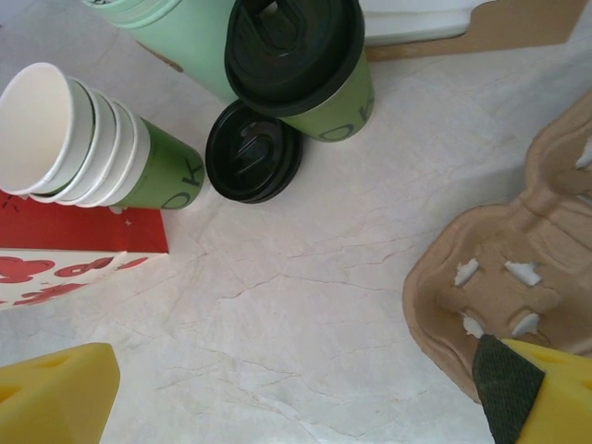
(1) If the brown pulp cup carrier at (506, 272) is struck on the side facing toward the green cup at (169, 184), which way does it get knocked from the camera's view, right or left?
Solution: right
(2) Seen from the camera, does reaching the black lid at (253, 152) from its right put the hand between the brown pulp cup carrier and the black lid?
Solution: yes
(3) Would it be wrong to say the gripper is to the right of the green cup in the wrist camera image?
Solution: no
